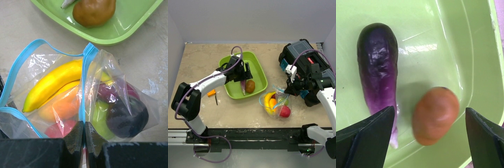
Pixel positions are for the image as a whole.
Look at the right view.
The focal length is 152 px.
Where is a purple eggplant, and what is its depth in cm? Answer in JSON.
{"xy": [378, 66], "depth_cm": 16.0}
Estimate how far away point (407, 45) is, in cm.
21.6
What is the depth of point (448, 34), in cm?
23.9
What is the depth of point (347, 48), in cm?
18.3
